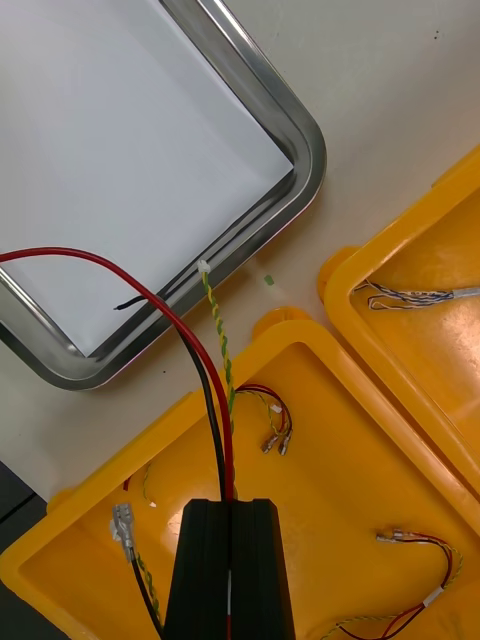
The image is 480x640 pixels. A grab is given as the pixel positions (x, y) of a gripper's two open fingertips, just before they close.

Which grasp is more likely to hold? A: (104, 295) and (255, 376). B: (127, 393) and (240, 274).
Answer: A

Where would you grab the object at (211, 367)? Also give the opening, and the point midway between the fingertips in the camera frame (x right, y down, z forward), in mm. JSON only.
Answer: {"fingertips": [[132, 320], [152, 251]], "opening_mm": 43, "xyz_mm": [-52, -19, 232]}

